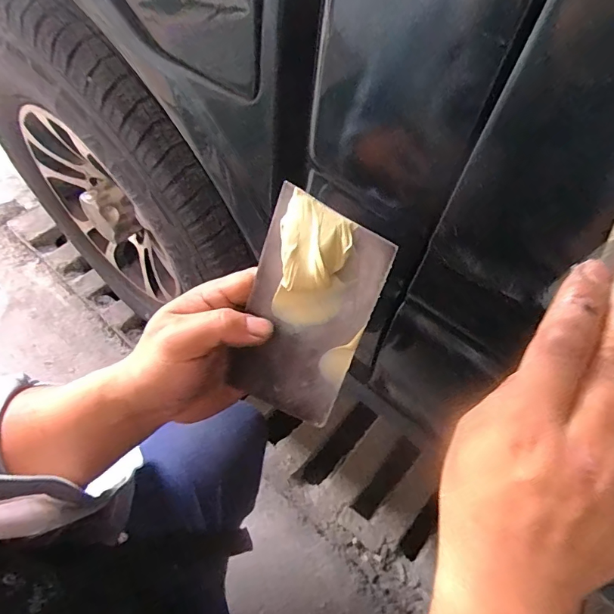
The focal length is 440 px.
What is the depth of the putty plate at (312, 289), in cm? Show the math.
Opposite edges: (342, 216), (264, 402)
True size ~ 12.1 cm
Size in the image = sqrt((342 - 264)**2 + (402 - 216)**2) = 202 px
Depth = focal length * true size / size in the image = 440 * 12.1 / 202 = 26.4 cm
